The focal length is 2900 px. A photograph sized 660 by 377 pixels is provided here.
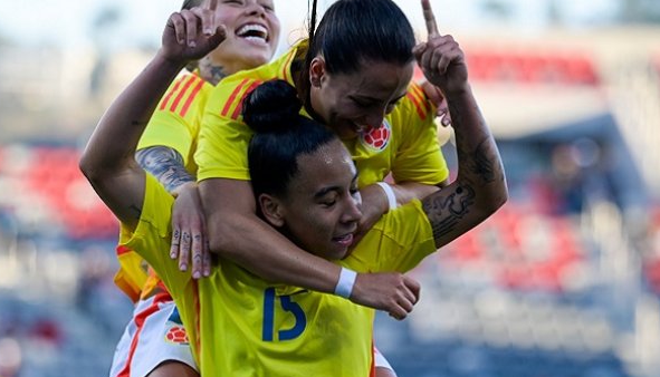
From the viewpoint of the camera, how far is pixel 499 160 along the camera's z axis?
7312mm

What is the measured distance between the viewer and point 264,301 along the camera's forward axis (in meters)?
7.18

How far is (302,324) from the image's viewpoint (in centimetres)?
721

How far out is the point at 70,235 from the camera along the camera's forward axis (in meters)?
33.1

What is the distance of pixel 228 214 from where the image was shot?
705 centimetres

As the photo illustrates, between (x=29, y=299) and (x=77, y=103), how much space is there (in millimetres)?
28152

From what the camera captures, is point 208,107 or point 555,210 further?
point 555,210

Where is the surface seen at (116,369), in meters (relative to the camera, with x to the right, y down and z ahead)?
(-0.63, 0.53, 8.50)

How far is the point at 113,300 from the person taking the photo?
2890 centimetres

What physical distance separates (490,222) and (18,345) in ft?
26.4

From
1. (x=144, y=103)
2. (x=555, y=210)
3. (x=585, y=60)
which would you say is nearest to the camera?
(x=144, y=103)

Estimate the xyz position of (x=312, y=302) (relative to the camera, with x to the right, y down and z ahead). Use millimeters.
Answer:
(-45, 289, 7307)

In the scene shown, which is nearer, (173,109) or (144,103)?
(144,103)

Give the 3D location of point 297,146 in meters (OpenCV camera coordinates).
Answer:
(-0.08, -0.10, 7.02)

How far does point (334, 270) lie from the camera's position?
22.7 ft

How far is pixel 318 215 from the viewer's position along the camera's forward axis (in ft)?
23.1

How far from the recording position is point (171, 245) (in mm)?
7040

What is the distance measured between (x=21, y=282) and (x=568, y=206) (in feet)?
28.1

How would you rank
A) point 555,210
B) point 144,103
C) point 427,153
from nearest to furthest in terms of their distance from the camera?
point 144,103, point 427,153, point 555,210

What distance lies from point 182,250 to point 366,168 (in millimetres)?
859

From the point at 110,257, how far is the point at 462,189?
953 inches

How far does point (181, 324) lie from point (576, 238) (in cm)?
2432

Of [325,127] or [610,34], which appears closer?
[325,127]
